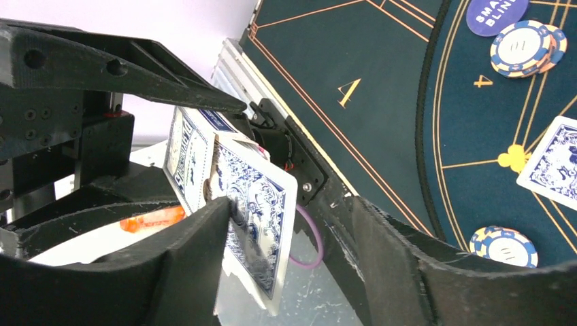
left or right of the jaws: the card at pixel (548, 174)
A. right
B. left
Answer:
A
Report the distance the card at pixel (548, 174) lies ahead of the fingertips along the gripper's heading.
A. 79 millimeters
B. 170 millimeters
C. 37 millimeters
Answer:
A
